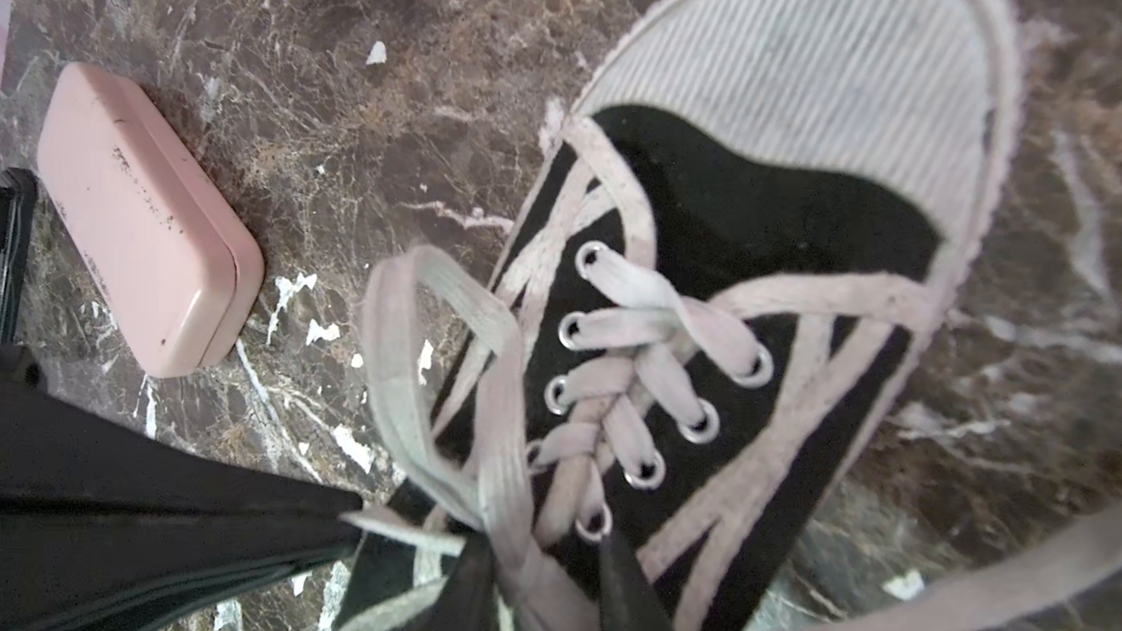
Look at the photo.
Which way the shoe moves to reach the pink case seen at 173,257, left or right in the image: left.
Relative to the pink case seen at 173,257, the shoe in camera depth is closer.
